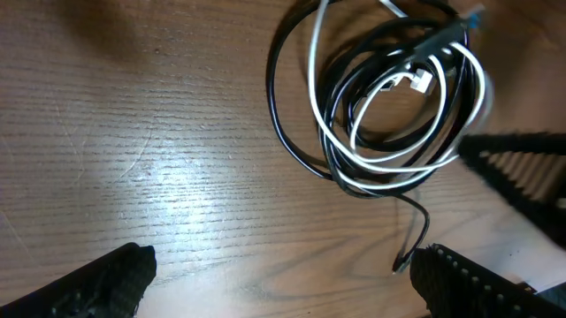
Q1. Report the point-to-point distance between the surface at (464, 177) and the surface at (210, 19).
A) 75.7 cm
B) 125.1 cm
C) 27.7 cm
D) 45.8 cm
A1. C) 27.7 cm

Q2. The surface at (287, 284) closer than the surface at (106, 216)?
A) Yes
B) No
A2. B) No

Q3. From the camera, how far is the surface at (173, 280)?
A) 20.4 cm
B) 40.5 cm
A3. A) 20.4 cm

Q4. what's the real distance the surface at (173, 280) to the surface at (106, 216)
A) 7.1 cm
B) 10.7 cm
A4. A) 7.1 cm

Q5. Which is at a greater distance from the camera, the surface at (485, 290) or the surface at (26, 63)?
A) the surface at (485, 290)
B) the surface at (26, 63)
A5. B) the surface at (26, 63)

